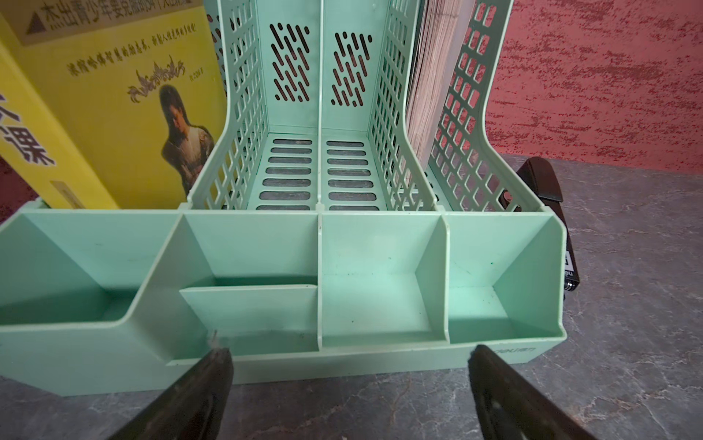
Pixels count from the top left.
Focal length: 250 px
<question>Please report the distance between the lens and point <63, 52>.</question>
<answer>About 110 millimetres from the camera.</answer>
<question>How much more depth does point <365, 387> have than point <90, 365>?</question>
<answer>46 millimetres farther.</answer>
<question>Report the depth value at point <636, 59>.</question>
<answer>Looks like 342 millimetres.</answer>
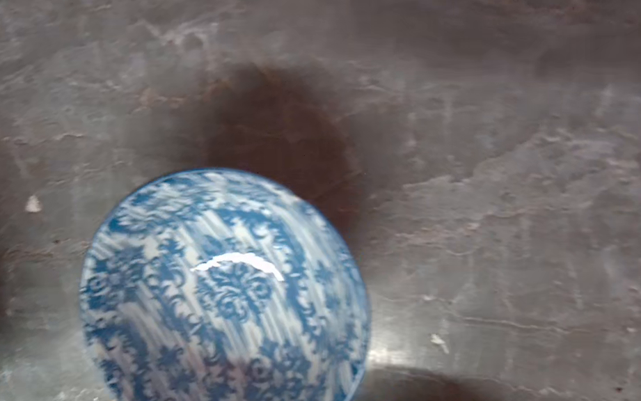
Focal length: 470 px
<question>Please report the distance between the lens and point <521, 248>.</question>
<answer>About 227 millimetres from the camera.</answer>
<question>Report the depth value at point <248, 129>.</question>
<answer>Looks like 224 millimetres.</answer>
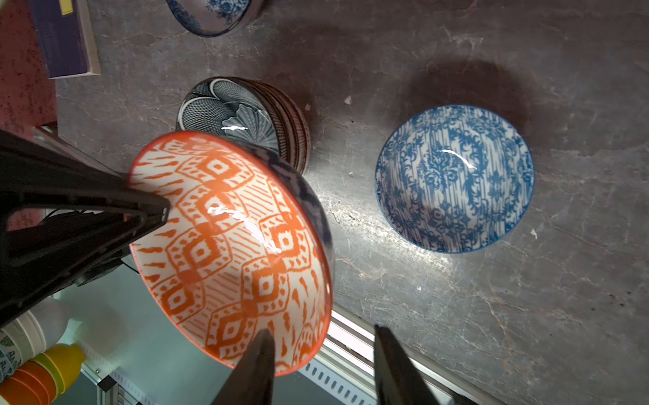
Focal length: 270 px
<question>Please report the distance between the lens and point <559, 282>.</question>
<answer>About 267 millimetres from the camera.</answer>
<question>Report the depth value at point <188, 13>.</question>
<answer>Looks like 276 millimetres.</answer>
